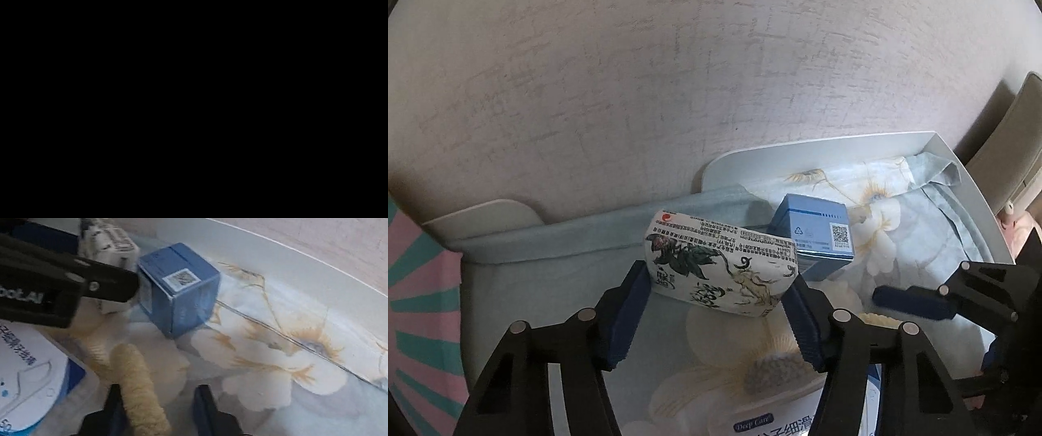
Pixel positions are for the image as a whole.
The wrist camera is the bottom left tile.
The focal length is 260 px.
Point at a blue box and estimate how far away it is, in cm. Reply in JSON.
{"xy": [182, 293], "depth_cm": 14.5}
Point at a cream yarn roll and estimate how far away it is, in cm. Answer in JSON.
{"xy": [143, 399], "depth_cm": 12.1}
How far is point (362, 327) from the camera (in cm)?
15.8
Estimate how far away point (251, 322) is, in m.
0.175
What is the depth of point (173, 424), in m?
0.132
